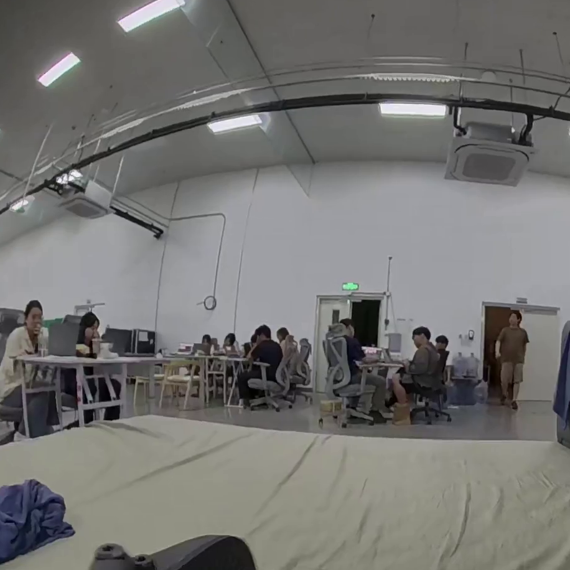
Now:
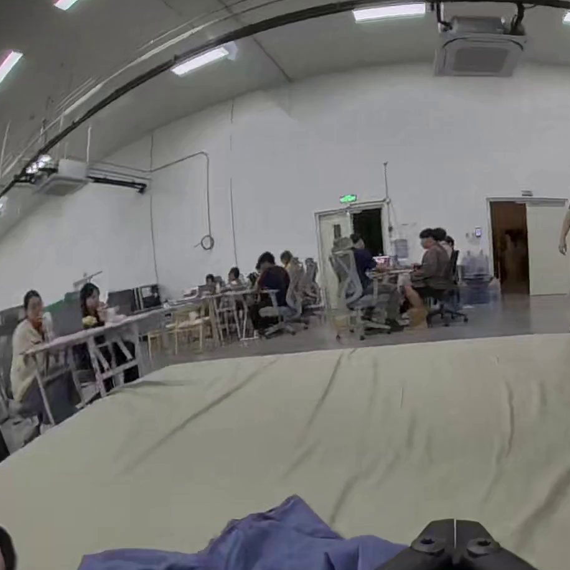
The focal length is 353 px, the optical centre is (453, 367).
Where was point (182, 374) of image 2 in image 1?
[160, 427]
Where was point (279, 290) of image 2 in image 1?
[270, 364]
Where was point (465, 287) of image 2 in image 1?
[452, 388]
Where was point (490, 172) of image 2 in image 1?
[488, 276]
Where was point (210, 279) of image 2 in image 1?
[206, 339]
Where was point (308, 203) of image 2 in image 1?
[312, 284]
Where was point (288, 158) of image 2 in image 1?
[299, 237]
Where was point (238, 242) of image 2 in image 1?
[239, 309]
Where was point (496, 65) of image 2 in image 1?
[502, 173]
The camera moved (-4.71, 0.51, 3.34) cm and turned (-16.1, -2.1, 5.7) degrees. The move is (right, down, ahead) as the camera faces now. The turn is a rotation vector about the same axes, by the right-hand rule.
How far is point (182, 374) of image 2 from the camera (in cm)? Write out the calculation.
Same point in image 1: (160, 427)
Lens distortion: too large to triangulate
Depth by eye ≈ 116.8 cm
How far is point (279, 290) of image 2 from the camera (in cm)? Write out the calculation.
Same point in image 1: (270, 364)
Lens distortion: too large to triangulate
Depth by eye ≈ 449.5 cm
